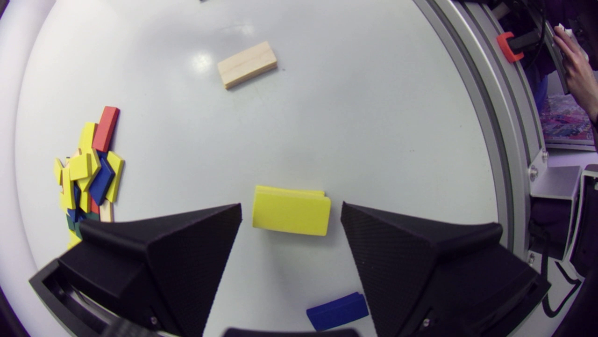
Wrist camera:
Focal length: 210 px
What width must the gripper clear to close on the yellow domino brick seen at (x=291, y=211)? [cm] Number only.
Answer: 2.4
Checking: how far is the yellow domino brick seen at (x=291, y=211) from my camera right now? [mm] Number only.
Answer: 119
